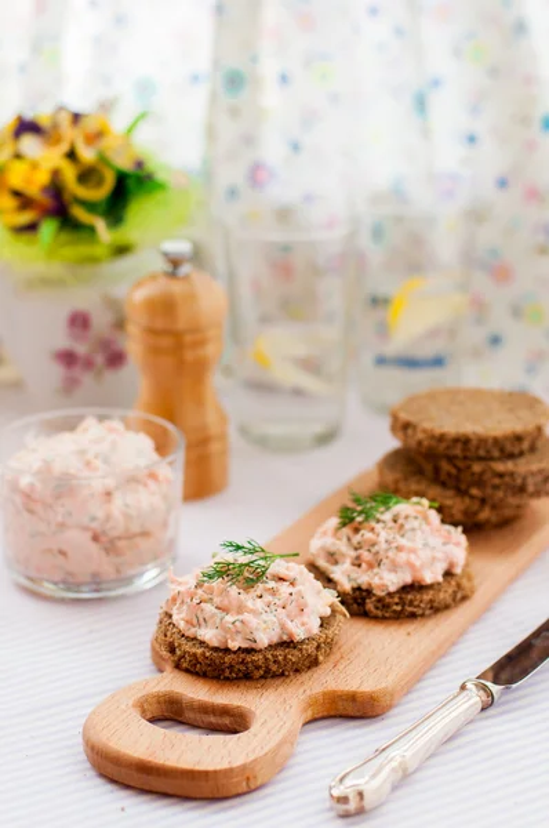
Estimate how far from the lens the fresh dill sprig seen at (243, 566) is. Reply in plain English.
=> Seen from the camera, the fresh dill sprig seen at (243, 566) lies at a depth of 0.765 metres.
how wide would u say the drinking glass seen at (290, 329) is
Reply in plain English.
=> The physical width of the drinking glass seen at (290, 329) comes out to 0.064 metres.
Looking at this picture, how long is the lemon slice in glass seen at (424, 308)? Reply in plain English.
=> Tip to tip, the lemon slice in glass seen at (424, 308) measures about 0.047 metres.
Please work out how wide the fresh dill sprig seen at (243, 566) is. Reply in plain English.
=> The physical width of the fresh dill sprig seen at (243, 566) comes out to 0.019 metres.
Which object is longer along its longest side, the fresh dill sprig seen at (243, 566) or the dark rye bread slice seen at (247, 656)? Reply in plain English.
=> Physically, out of the dark rye bread slice seen at (247, 656) and the fresh dill sprig seen at (243, 566), the larger is the dark rye bread slice.
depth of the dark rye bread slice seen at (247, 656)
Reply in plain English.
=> In camera coordinates, the dark rye bread slice seen at (247, 656) has a depth of 0.752 metres.
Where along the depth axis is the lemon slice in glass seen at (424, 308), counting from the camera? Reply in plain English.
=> The lemon slice in glass seen at (424, 308) lies at roughly 1.023 metres from the camera.
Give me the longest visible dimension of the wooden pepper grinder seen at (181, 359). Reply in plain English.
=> From one end to the other, the wooden pepper grinder seen at (181, 359) is roughly 0.130 metres.
